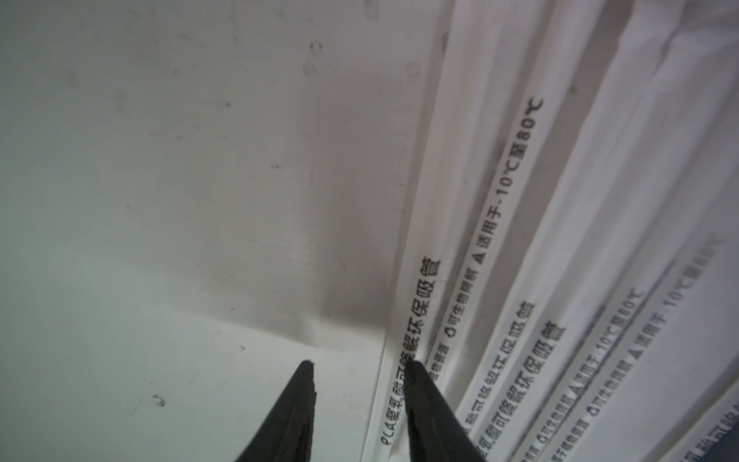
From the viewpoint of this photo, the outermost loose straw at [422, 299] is 9 centimetres away.
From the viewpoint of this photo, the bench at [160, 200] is 9 centimetres away.
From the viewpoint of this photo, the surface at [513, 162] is 8 centimetres away.
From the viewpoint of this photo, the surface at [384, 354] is 11 centimetres away.
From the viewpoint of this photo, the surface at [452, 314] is 10 centimetres away.
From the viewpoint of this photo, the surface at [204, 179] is 8 centimetres away.
